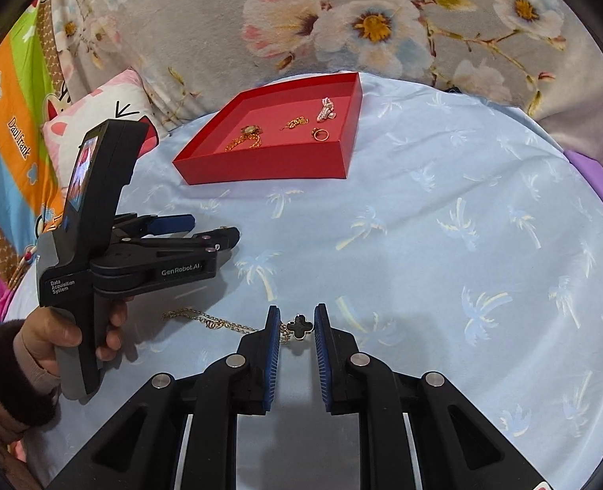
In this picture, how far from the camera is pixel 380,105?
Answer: About 0.333 meters.
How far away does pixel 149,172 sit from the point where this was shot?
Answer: About 0.429 meters.
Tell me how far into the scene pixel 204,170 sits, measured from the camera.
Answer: About 0.302 meters.
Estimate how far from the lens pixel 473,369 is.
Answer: About 0.106 meters.
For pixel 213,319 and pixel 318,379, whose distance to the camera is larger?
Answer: Pixel 213,319.
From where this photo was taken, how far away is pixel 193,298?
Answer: About 0.188 meters.
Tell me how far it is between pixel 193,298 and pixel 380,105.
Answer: About 0.375 meters.
